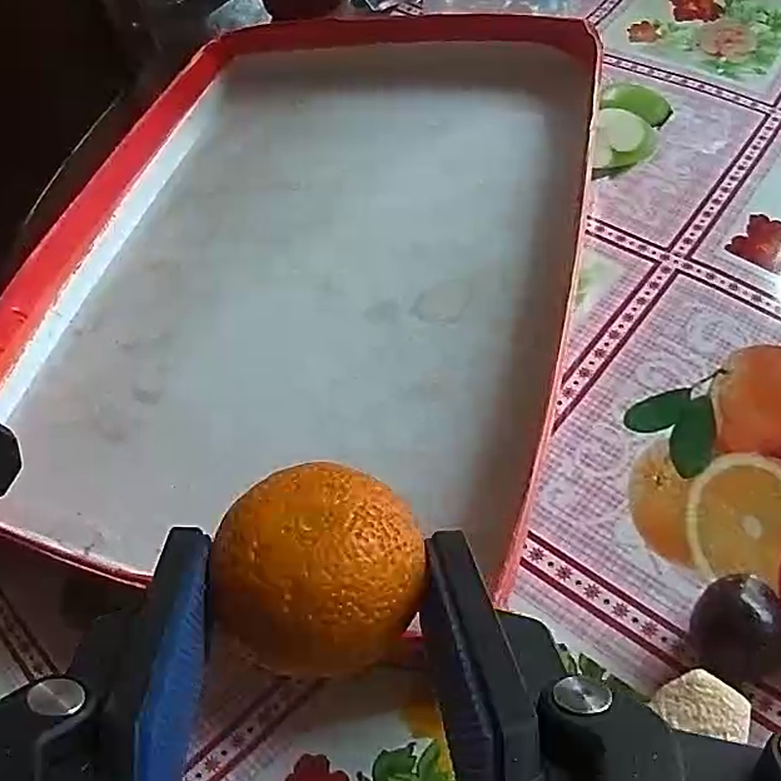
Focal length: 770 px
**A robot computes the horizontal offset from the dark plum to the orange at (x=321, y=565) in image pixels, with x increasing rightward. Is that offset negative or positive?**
Negative.

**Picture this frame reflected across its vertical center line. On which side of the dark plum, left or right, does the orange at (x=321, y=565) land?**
Right.

